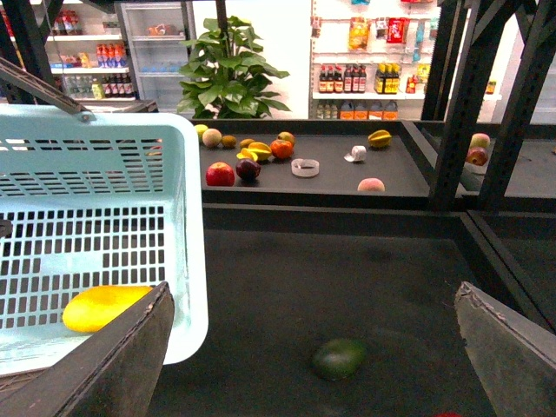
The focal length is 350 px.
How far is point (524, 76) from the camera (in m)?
0.736
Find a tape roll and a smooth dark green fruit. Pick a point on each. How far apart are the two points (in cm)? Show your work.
Tape roll: pixel (306, 168), depth ~ 123.4 cm
Smooth dark green fruit: pixel (339, 358), depth ~ 53.5 cm
Offset across the image ~ 38.2 cm
Depth offset = 123.4 - 53.5 = 69.9 cm
Straight-line distance = sqrt(offset across the image**2 + depth offset**2) = sqrt(38.2**2 + 69.9**2) = 79.7 cm
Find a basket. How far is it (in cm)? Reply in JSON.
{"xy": [101, 193], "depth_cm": 53.9}
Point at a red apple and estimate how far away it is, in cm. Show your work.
Location: (219, 175)
Edge pixels: (206, 174), (234, 174)
Apparent span = 234 - 206 = 28 px
Real span ~ 9.1 cm
Depth = focal length * real span / apparent span = 350 * 9.1 / 28 = 113.8 cm
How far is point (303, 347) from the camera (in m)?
0.602
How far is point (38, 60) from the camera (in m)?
0.818
